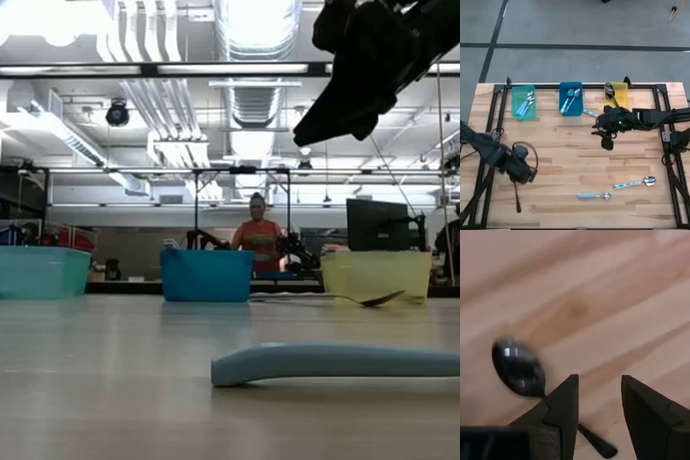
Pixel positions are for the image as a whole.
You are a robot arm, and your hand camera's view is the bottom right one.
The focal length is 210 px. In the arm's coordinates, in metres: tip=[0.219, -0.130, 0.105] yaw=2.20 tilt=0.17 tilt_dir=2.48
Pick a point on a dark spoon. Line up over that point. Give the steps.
Dark spoon: at (517, 368)
Where the gripper would land: (573, 332)
Offset right in the image ≈ -0.059 m
Offset up in the image ≈ -0.032 m
Image right, in the arm's axes = (cos(yaw), sin(yaw)) = (cos(2.20), sin(2.20)) = (-0.589, 0.808)
Image up, in the arm's axes = (-sin(yaw), cos(yaw)) = (-0.808, -0.589)
Move = offset right × image right + offset up × image up = -0.059 × (-0.589, 0.808) + (-0.032) × (-0.808, -0.589) = (0.061, -0.029) m
New position = tip + move = (0.219, -0.130) + (0.061, -0.029) = (0.280, -0.159) m
Length of the move = √(0.061² + (-0.029)²) = 0.068 m
Lined up to begin with (within 0.02 m)? 0.068 ≥ 0.02, so no
